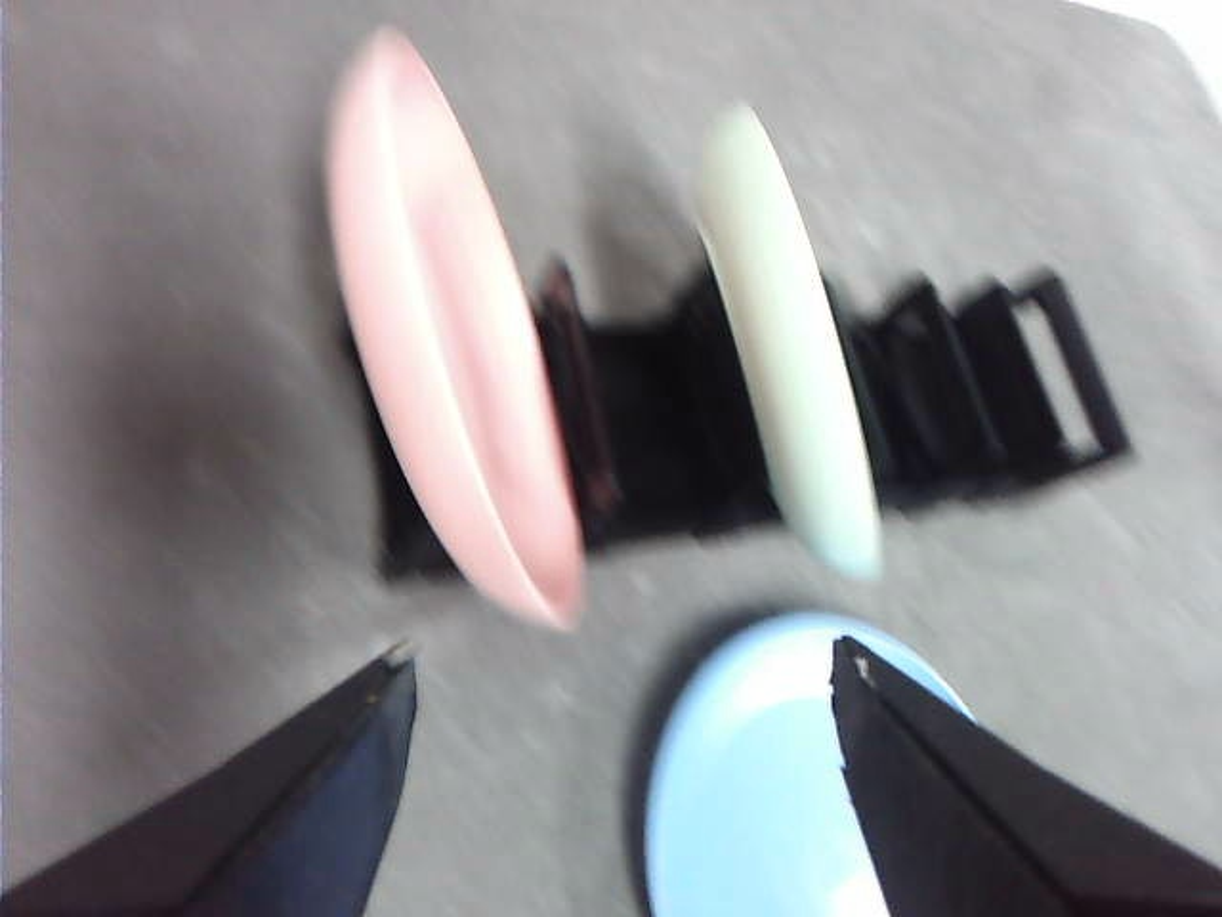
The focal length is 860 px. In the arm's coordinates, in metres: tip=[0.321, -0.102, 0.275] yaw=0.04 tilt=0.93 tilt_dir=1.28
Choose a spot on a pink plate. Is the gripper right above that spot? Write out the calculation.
Pink plate: at (422, 319)
Spot straight below the gripper: (367, 839)
Offset right in the picture ~ -0.027 m, after correcting for the viewing angle (in raw pixels, the point is right of the landing spot)
Offset up in the picture ~ 0.106 m
Picture right, in the arm's axes = (cos(yaw), sin(yaw)) = (cos(0.04), sin(0.04)) = (0.999, 0.040)
Picture up, in the arm's axes = (-sin(yaw), cos(yaw)) = (-0.040, 0.999)
Move = offset right * picture right + offset up * picture up = -0.027 * (0.999, 0.040) + 0.106 * (-0.040, 0.999) = (-0.031, 0.105) m
Target = tip + move = (0.321, -0.102) + (-0.031, 0.105) = (0.290, 0.003) m
Distance to move = sqrt((-0.031)**2 + 0.105**2) = 0.109 m
Lined up (within 0.02 m)? 0.109 >= 0.02, so no
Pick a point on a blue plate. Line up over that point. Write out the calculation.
Blue plate: at (753, 835)
Spot straight below the gripper: (367, 839)
Offset right in the picture ~ 0.166 m
Offset up in the picture ~ 0.005 m
Picture right, in the arm's axes = (cos(yaw), sin(yaw)) = (cos(0.04), sin(0.04)) = (0.999, 0.040)
Picture up, in the arm's axes = (-sin(yaw), cos(yaw)) = (-0.040, 0.999)
Move = offset right * picture right + offset up * picture up = 0.166 * (0.999, 0.040) + 0.005 * (-0.040, 0.999) = (0.166, 0.012) m
Target = tip + move = (0.321, -0.102) + (0.166, 0.012) = (0.487, -0.090) m
Distance to move = sqrt(0.166**2 + 0.012**2) = 0.166 m
Lined up to begin with (within 0.02 m)? 0.166 >= 0.02, so no
